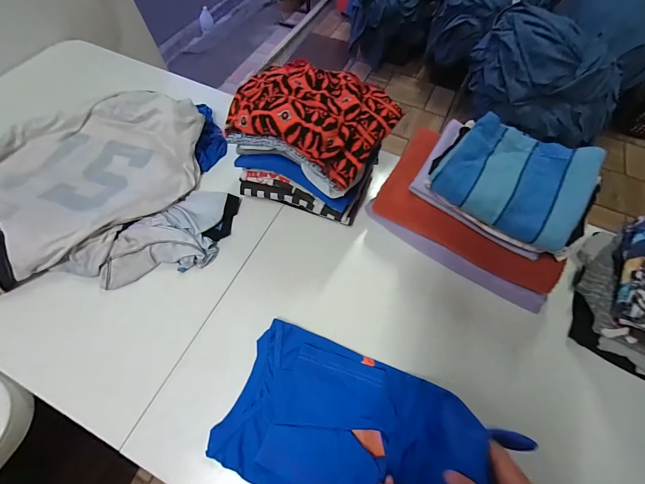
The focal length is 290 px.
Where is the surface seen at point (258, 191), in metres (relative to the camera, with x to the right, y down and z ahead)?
(-0.133, -0.106, 0.610)

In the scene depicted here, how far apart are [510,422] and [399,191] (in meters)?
0.425

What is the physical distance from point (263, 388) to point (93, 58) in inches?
41.77

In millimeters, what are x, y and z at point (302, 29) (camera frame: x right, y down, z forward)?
(-158, -1702, 2337)

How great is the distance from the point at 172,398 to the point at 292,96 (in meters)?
0.528

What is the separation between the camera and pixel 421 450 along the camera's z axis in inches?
16.18

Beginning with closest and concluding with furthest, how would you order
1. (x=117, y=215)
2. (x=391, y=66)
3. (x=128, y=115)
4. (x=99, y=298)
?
(x=99, y=298), (x=117, y=215), (x=128, y=115), (x=391, y=66)

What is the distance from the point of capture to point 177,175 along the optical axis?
0.667 m

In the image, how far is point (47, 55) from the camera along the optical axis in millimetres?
838

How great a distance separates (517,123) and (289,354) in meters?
1.482

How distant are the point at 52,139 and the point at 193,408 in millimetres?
716

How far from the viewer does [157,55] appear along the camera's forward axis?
116.2cm

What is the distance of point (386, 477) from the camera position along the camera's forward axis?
39.6 centimetres

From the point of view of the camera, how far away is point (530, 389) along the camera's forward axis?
0.493 m

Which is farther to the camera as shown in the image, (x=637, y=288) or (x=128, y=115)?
(x=128, y=115)

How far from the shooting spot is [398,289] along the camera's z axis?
0.560 m

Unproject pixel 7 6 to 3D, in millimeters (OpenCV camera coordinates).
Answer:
(-922, -688, 855)

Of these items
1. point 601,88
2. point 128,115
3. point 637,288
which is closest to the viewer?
point 637,288

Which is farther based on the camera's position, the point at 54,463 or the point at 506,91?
the point at 506,91

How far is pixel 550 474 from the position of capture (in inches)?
17.55

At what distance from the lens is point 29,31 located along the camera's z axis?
913 mm

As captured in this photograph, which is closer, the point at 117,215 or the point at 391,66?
the point at 117,215

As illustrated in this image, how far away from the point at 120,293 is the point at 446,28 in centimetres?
197.0
